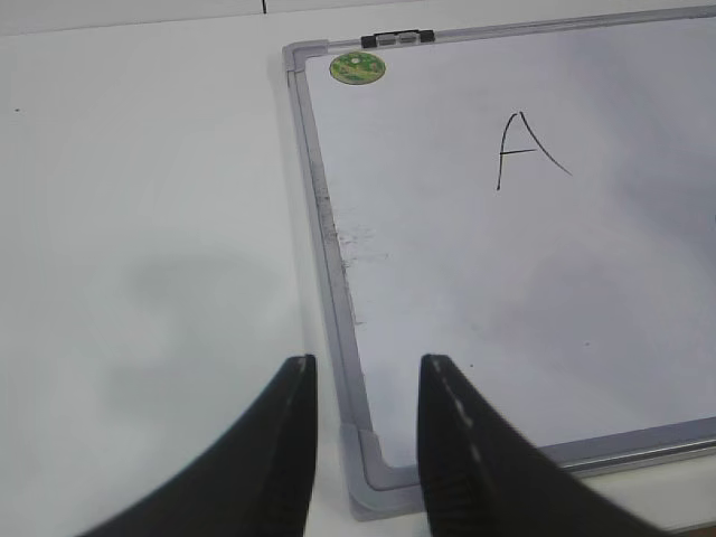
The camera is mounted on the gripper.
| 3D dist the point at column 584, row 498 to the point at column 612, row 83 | 52.6 centimetres |
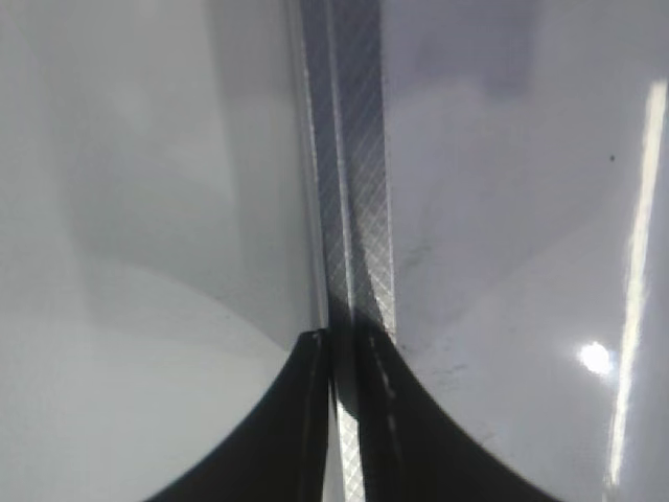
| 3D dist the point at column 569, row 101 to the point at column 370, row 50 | 4.5 centimetres |
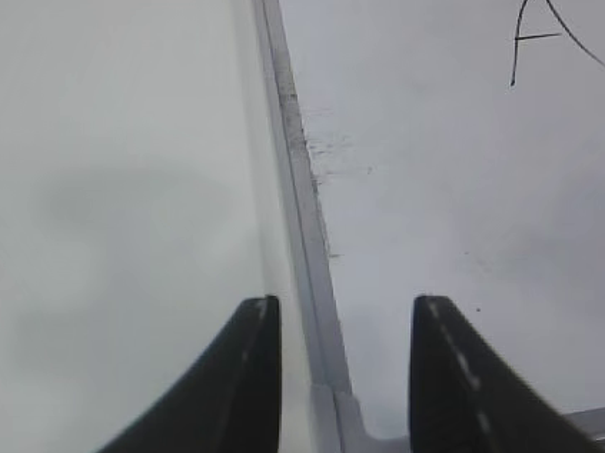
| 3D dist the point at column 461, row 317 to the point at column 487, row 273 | 25.3 centimetres |
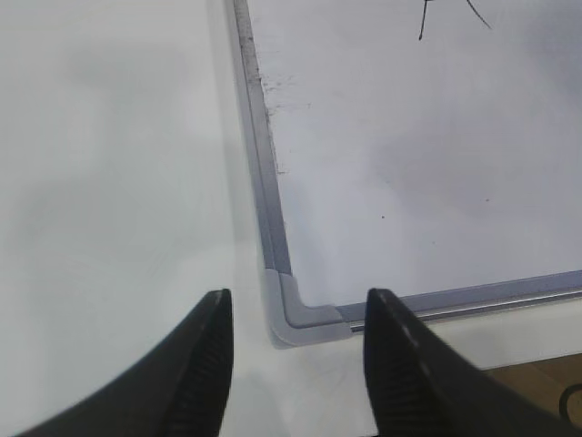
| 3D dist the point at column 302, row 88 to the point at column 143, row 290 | 18.2 centimetres |
